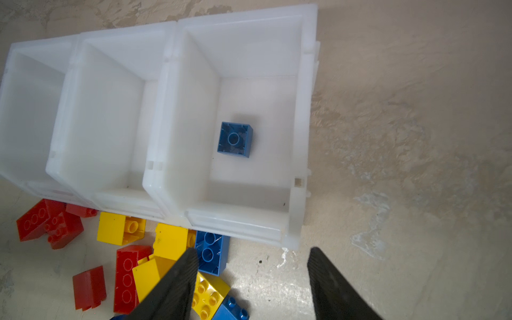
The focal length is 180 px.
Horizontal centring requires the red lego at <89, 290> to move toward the right.
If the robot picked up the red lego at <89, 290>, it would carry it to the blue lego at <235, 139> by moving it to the right in the frame.
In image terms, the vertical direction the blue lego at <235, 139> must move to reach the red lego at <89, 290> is down.
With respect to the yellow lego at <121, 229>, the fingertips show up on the right side of the frame.
